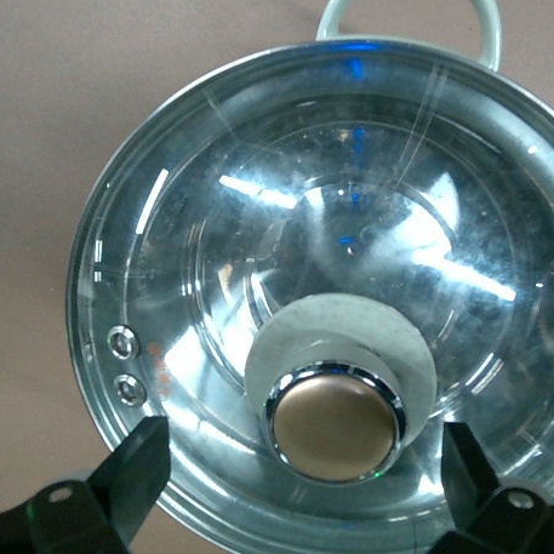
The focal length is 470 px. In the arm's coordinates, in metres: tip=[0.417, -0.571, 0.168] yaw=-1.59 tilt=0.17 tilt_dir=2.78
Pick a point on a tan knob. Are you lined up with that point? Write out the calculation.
Tan knob: pixel (335, 422)
Where the gripper would land: (334, 297)
Offset right in the picture ≈ 0.011 m
Offset up in the picture ≈ 0.026 m (measured in the arm's xy plane; from this camera angle, the point appears below the landing spot)
Picture right, in the arm's axes = (cos(yaw), sin(yaw)) = (cos(-1.59), sin(-1.59)) = (-0.019, -1.000)
Picture up, in the arm's axes = (-sin(yaw), cos(yaw)) = (1.000, -0.019)
Move = offset right * picture right + offset up * picture up = 0.011 * (-0.019, -1.000) + 0.026 * (1.000, -0.019) = (0.026, -0.011) m
New position = tip + move = (0.417, -0.571) + (0.026, -0.011) = (0.443, -0.582) m
Distance to move = sqrt(0.026^2 + (-0.011)^2) = 0.028 m
Lined up (within 0.02 m)? 0.028 >= 0.02, so no
